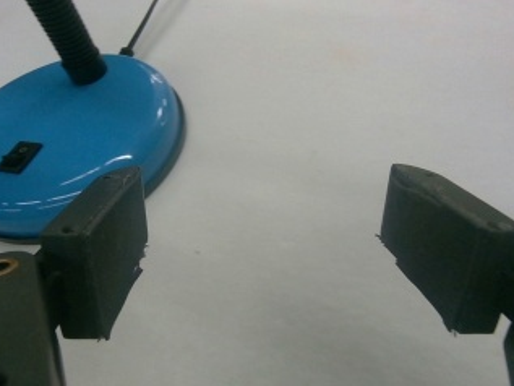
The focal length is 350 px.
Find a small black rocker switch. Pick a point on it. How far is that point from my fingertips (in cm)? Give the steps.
Where the fingertips would meet: at (267, 211), depth: about 11.2 cm
Small black rocker switch: at (20, 158), depth: about 18.2 cm
Forward = object depth - fingertip depth = 18.2 - 11.2 = 7.0 cm
Right of the fingertips: about -12.3 cm
Down from the fingertips: about -2.4 cm
Total distance = sqrt(forward^2 + right^2 + down^2) = sqrt(7.0^2 + (-12.3)^2 + (-2.4)^2) = 14.4 cm
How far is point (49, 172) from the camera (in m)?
0.176
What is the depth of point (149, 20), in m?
0.316
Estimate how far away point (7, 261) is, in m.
0.067
